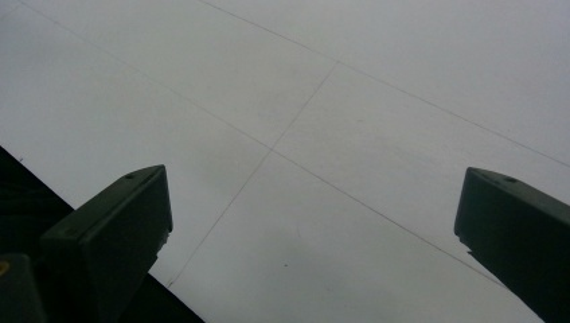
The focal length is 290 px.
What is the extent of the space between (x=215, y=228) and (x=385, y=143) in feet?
0.416

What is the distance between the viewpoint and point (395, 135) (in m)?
0.204

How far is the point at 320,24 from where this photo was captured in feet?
0.821

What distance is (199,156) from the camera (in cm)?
20.8

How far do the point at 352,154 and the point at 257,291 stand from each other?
106 millimetres

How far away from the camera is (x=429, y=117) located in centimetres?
20.7

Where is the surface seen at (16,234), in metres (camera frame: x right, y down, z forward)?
(-0.176, 0.048, 0.191)

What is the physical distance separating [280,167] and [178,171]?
7.2 centimetres

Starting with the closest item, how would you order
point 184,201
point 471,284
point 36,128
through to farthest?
1. point 471,284
2. point 184,201
3. point 36,128

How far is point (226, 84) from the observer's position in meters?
0.232

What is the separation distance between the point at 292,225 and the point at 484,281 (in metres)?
0.113

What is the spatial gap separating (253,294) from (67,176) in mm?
157

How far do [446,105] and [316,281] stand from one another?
0.153 metres

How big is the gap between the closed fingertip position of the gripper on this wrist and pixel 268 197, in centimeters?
8.4

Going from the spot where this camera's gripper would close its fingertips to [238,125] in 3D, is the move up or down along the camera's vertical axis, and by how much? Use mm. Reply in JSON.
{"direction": "up", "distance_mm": 32}

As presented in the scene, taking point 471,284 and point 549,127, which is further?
point 549,127

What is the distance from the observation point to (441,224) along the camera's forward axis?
0.178 m

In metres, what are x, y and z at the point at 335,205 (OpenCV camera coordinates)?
(0.032, 0.028, 0.187)

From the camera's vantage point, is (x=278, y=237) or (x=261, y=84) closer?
(x=278, y=237)

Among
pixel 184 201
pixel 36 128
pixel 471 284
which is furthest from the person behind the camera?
pixel 36 128

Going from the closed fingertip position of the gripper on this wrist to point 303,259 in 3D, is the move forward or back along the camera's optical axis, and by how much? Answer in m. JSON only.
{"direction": "forward", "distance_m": 0.063}

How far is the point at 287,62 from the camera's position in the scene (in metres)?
0.236

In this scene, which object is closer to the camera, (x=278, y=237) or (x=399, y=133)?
(x=278, y=237)

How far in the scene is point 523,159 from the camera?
0.623 feet

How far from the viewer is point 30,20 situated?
27.7 cm

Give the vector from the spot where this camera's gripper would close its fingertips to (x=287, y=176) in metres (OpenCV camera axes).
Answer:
(-0.007, 0.004, 0.085)

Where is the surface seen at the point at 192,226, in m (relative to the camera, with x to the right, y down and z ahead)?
(-0.059, 0.042, 0.188)
